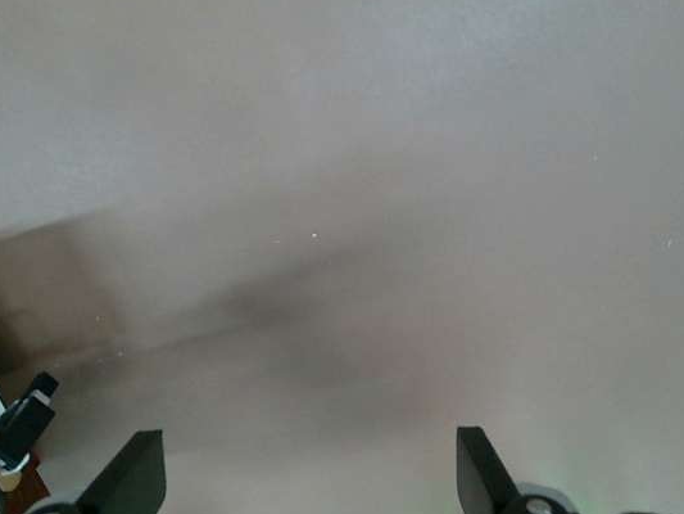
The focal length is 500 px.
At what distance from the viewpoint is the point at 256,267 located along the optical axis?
598 mm

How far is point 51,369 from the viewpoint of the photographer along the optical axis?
67.9 cm

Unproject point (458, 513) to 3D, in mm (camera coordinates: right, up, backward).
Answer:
(161, -353, -680)

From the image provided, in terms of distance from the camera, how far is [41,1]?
529 millimetres

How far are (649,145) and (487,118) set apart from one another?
16.9cm

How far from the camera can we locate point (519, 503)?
108mm

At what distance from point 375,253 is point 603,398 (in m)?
0.334

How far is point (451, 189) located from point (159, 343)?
1.364ft

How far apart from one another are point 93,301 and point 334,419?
34.8cm

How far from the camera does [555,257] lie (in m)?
0.554

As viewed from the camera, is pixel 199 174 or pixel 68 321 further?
pixel 68 321

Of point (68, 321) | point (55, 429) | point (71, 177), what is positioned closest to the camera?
point (71, 177)

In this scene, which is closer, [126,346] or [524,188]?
[524,188]

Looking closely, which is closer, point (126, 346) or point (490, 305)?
point (490, 305)

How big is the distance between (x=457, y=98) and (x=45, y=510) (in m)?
0.498

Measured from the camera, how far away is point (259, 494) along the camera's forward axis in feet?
2.326

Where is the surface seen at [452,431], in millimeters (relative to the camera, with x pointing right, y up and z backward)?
(143, -225, -640)

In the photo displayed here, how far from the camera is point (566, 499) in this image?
2.143 ft

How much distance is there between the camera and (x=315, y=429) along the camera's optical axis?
26.08 inches

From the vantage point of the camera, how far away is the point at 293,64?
52.1 cm

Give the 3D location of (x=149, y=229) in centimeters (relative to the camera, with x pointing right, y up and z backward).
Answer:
(-23.2, 3.3, -59.8)

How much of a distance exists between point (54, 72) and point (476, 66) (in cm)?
46.1

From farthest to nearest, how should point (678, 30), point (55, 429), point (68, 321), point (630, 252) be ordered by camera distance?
1. point (55, 429)
2. point (68, 321)
3. point (630, 252)
4. point (678, 30)
